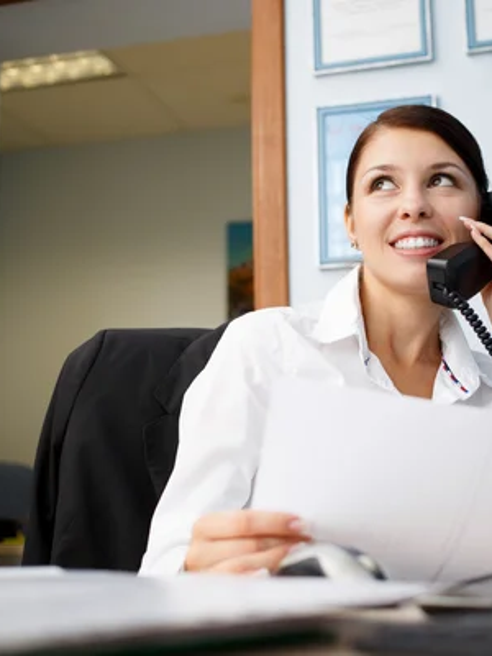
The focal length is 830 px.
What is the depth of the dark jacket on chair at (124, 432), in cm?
108.9
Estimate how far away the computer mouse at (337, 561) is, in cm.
52.8
